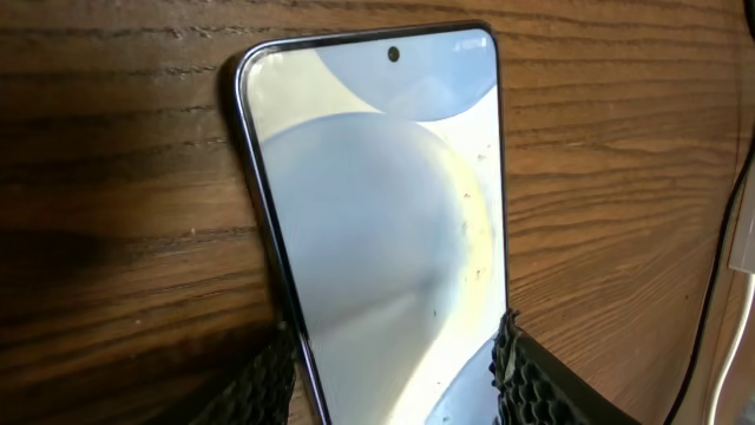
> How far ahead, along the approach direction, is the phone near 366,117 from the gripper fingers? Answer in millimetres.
17 mm.
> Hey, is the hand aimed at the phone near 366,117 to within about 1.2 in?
Nope.
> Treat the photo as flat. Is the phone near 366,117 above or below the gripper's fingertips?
Above.
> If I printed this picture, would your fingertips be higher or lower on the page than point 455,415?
Higher.
